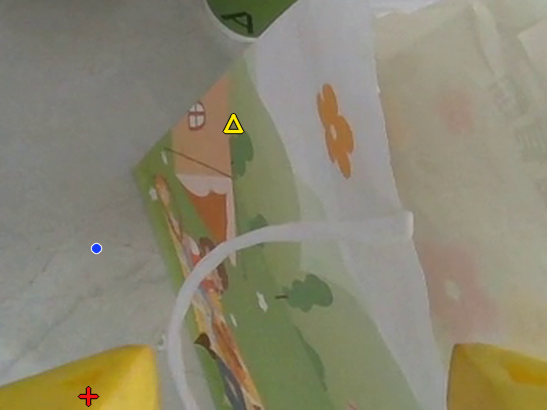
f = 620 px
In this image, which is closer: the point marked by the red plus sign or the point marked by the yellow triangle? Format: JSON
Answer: {"estimate": "point marked by the red plus sign"}
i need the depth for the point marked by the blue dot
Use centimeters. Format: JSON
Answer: {"estimate_cm": 36.6}
